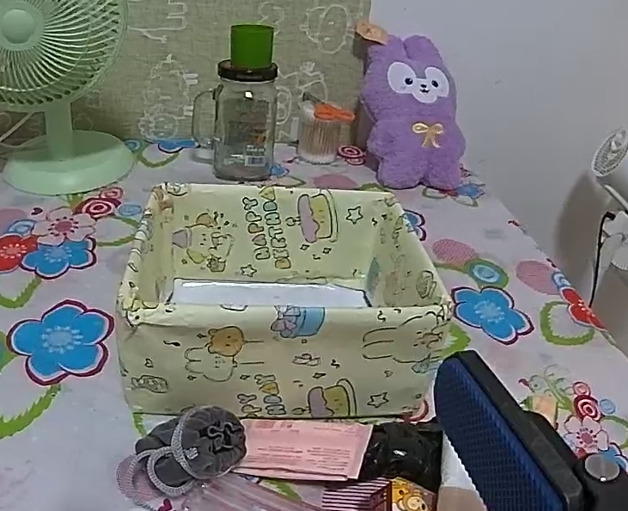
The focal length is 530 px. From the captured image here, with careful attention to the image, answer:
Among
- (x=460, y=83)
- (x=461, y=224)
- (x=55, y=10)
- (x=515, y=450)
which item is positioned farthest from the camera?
(x=460, y=83)

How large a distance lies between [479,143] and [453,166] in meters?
0.197

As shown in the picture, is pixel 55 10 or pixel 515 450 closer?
pixel 515 450

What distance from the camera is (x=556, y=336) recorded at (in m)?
0.456

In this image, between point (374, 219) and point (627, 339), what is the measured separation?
46.21 inches

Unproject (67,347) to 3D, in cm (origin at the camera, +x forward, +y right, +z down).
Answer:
(36.9, -18.5, 7.5)

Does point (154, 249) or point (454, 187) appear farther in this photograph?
point (454, 187)

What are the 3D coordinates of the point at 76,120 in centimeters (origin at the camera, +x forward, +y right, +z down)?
(70.9, -35.0, -19.7)

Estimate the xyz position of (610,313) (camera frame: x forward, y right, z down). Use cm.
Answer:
(116.3, 74.2, 15.9)

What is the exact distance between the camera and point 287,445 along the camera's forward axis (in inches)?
12.00

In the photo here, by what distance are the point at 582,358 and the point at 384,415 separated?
206 mm

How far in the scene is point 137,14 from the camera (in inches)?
25.35

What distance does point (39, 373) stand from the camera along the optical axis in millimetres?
342

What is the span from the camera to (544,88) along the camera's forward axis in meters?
0.813

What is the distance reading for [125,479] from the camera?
0.944 ft

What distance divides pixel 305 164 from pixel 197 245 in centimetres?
32.0

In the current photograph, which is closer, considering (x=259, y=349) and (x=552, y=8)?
(x=259, y=349)

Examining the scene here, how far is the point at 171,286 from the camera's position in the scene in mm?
423

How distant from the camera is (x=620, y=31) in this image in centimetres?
77.9

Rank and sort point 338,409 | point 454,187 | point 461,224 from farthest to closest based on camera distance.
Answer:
point 454,187 → point 461,224 → point 338,409

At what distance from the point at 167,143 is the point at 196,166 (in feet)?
0.312

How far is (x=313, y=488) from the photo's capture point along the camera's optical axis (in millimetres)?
306

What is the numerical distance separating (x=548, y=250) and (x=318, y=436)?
0.847 metres
